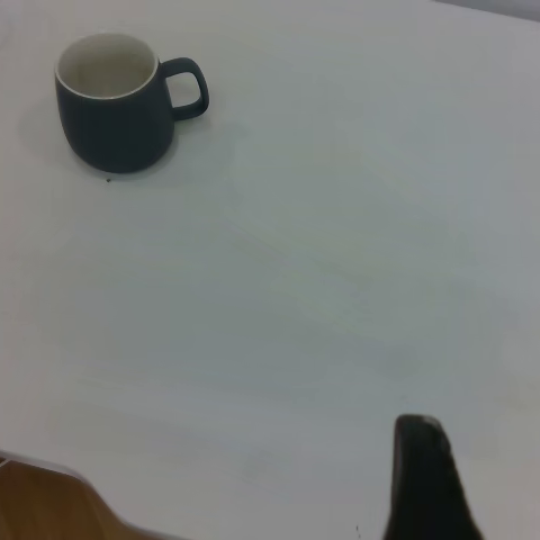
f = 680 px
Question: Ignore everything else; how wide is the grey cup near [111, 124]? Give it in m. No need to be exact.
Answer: I'd estimate 0.11 meters.

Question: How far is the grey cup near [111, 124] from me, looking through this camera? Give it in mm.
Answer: Looks like 541 millimeters.

